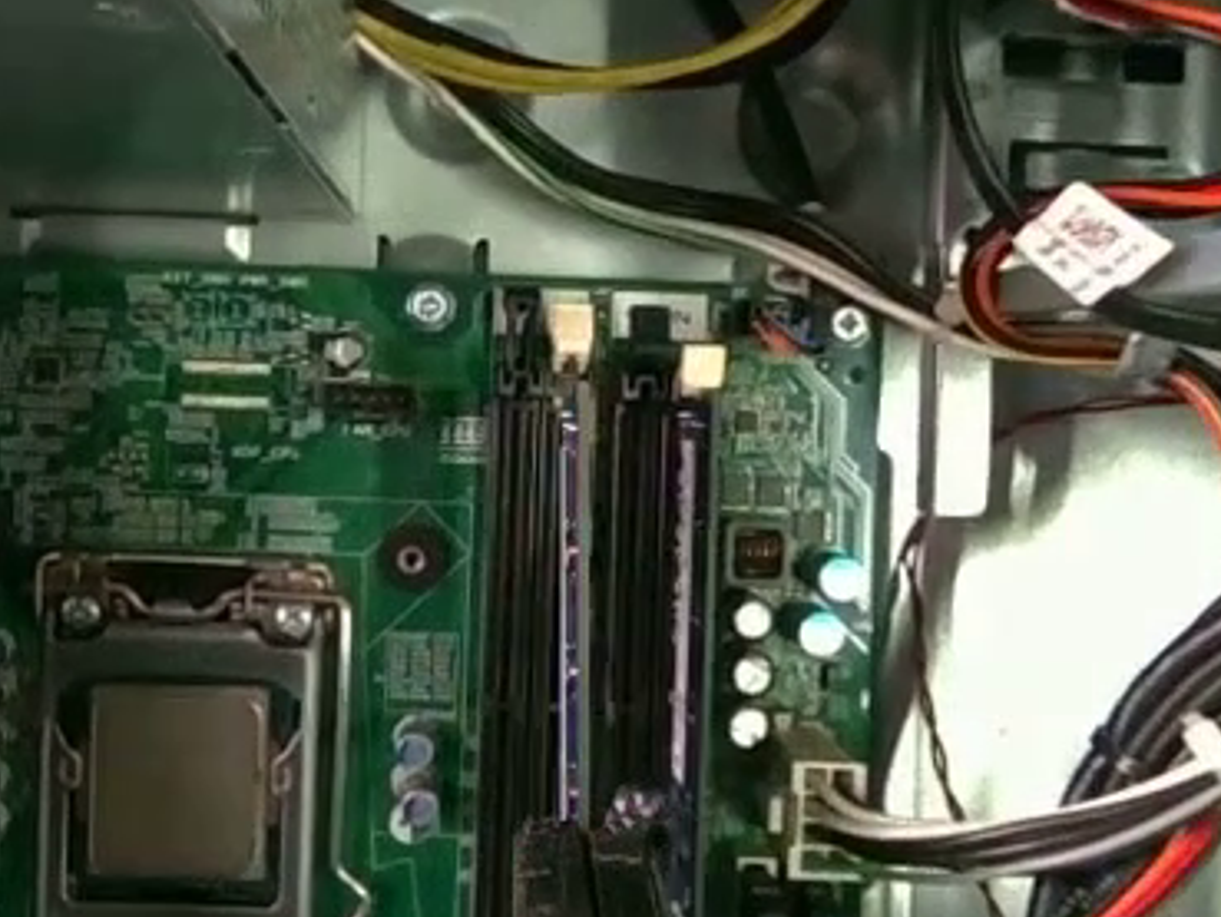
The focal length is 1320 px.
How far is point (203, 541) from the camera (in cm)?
22.5
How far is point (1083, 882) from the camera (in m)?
0.183
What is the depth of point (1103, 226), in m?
0.151
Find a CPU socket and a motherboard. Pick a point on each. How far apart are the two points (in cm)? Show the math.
CPU socket: at (190, 683), depth ≈ 22.0 cm
Motherboard: at (34, 650), depth ≈ 22.3 cm
Offset in the image plane ≈ 2.8 cm
Depth offset = 22.3 − 22.0 = 0.3 cm
Distance = √(offset in the image plane² + depth offset²) = √(2.8² + 0.3²) = 2.8 cm
